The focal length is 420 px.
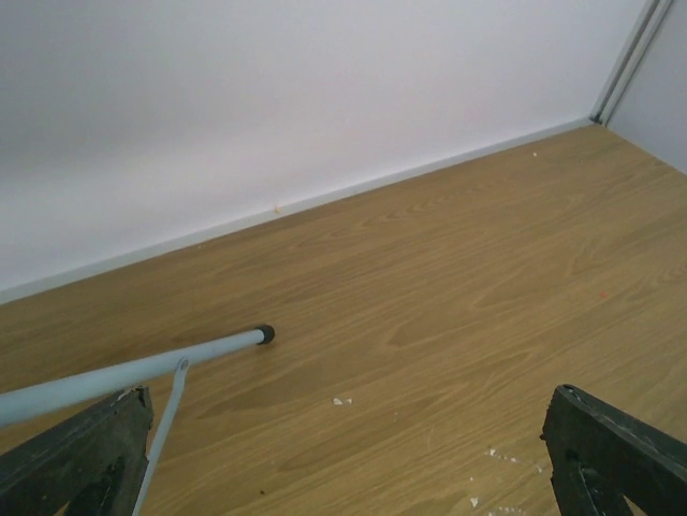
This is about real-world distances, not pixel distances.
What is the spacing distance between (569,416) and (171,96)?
44.5 cm

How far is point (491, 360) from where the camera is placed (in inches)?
16.43

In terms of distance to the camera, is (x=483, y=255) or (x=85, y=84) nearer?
(x=85, y=84)

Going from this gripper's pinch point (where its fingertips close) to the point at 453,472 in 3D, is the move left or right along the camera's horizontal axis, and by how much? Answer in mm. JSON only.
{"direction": "right", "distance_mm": 92}

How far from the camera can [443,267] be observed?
50.0 cm

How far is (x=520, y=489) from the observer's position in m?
0.339

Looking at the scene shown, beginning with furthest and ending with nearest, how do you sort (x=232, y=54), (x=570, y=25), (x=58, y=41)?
(x=570, y=25) > (x=232, y=54) > (x=58, y=41)

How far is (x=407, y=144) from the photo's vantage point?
0.613 metres

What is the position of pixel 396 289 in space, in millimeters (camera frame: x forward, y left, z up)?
(476, -62, -31)

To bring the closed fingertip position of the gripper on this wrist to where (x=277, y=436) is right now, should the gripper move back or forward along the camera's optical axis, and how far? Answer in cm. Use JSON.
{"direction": "forward", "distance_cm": 26.9}

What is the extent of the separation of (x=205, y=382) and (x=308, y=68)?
13.69 inches

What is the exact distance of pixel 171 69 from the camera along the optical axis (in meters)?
0.402

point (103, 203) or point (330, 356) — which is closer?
point (330, 356)

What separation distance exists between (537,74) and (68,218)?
26.32 inches

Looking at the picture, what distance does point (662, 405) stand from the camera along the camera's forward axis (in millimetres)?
389

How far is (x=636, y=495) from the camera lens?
0.215 feet

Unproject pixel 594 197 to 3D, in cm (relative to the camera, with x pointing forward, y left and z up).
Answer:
(59.5, -35.9, 9.3)

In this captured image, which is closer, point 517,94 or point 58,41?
point 58,41

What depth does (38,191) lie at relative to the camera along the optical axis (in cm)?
42.2

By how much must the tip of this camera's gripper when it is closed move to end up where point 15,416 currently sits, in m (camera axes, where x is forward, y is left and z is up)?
(0.079, 0.137, -0.030)

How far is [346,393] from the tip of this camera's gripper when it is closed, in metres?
0.309

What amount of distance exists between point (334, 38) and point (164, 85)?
185mm

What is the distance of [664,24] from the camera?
650 millimetres

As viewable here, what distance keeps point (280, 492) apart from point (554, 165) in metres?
0.592

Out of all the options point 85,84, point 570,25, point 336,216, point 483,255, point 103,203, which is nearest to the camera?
point 85,84

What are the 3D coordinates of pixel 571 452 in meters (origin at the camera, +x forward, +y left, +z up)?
(0.083, -0.046, -0.038)
